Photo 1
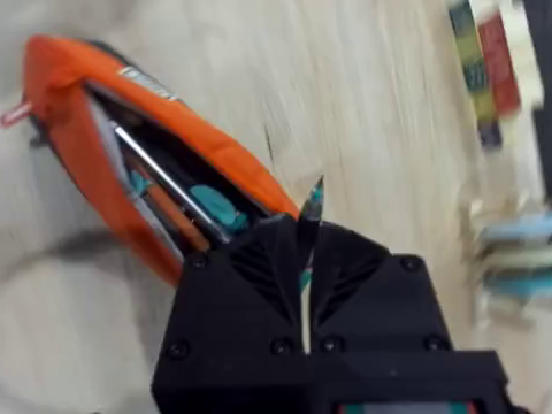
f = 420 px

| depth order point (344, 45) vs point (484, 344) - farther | point (484, 344) |
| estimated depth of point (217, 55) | 35.0 cm |
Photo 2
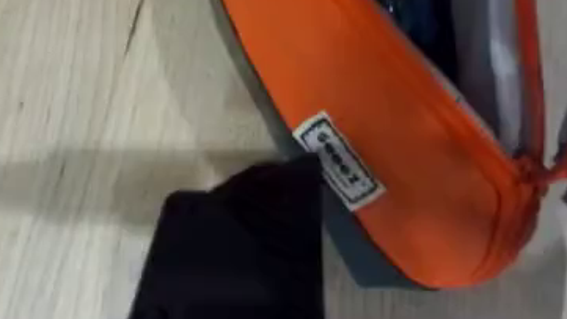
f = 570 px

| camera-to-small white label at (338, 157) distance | 20.6 cm |
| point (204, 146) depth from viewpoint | 24.6 cm |
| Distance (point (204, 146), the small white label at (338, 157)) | 6.7 cm |
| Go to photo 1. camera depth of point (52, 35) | 31.3 cm |
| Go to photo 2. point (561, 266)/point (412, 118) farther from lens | point (561, 266) |
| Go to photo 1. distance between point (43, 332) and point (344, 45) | 34.1 cm |
